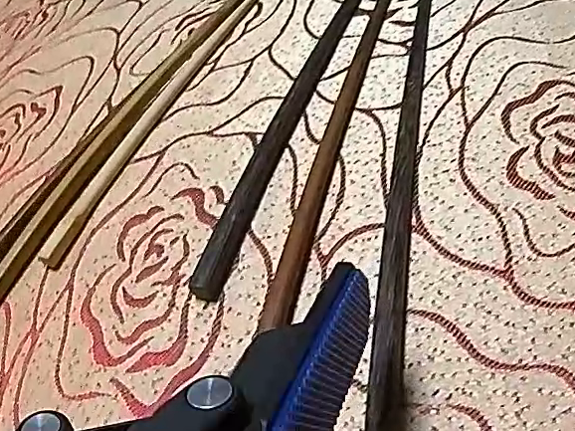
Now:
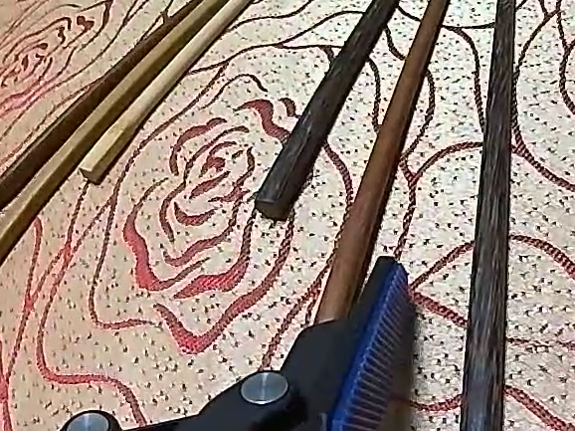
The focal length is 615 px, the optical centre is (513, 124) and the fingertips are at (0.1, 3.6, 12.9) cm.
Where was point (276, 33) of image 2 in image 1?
[206, 121]
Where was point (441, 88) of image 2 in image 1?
[351, 171]
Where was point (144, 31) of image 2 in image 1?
[91, 120]
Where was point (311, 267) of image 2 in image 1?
[239, 343]
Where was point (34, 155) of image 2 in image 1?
out of view
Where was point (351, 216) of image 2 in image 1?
[271, 296]
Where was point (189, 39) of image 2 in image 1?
[130, 128]
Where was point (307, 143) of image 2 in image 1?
[233, 230]
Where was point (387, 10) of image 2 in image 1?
[305, 95]
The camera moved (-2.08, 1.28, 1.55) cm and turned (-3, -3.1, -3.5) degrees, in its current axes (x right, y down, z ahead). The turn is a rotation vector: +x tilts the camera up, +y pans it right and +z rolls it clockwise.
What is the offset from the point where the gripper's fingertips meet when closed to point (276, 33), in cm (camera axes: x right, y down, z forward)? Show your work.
Match in image 1: (206, 121)
Lens distortion: too large to triangulate
Depth ≈ 20.6 cm
Right of the camera ≈ -8.5 cm
Down from the camera ≈ -3.3 cm
From the fingertips = (right, down, depth) - fingertips = (-8.5, -3.3, 20.6) - (0.1, 3.6, 12.9) = (-8.6, -6.9, 7.7) cm
Between the fingers? no
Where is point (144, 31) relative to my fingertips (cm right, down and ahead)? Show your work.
Match in image 1: (91, 120)
Lens distortion: too large to triangulate
Depth ≈ 21.3 cm
Right of the camera ≈ -14.8 cm
Down from the camera ≈ -3.7 cm
From the fingertips = (right, down, depth) - fingertips = (-14.8, -3.7, 21.3) - (0.1, 3.6, 12.9) = (-14.9, -7.3, 8.4) cm
Between the fingers? no
